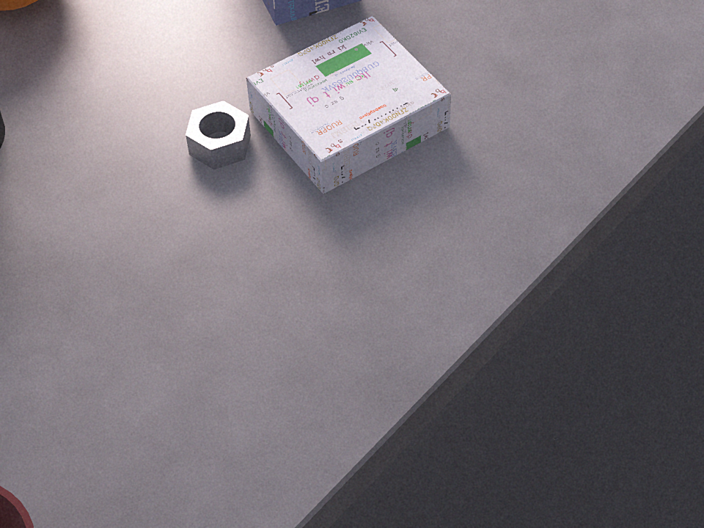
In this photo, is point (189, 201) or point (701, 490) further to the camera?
point (701, 490)

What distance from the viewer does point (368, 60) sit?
850 mm

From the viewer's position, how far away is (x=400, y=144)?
0.838m

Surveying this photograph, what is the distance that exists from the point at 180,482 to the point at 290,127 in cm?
21.1

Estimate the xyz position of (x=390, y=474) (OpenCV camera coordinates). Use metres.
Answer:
(0.042, 0.228, 1.635)

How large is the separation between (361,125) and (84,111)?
0.551ft

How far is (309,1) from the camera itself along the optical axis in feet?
2.966

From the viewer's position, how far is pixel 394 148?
83.8cm

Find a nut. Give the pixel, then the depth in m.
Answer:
[215,123], 0.853 m

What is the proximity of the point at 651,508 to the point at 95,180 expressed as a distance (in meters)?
0.943

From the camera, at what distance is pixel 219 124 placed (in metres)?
0.853

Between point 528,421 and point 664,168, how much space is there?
845 mm

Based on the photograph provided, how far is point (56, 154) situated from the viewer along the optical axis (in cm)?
85.1

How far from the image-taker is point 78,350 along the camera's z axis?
2.525ft

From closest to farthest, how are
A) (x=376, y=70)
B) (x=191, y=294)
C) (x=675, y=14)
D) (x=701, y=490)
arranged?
(x=191, y=294), (x=376, y=70), (x=675, y=14), (x=701, y=490)

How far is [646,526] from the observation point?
1589 millimetres

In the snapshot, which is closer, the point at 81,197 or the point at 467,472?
the point at 81,197

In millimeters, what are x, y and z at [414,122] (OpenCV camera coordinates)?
(35, -78, 831)
